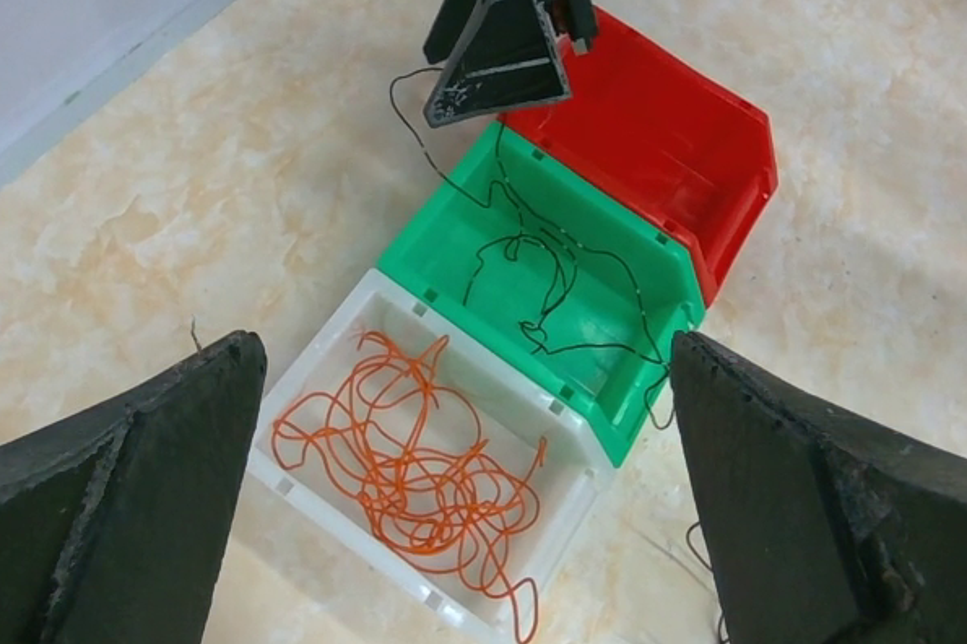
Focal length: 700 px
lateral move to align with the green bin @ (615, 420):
8.7 cm to the right
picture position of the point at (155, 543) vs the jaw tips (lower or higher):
lower
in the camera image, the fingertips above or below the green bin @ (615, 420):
above
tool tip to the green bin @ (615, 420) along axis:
11.0 cm
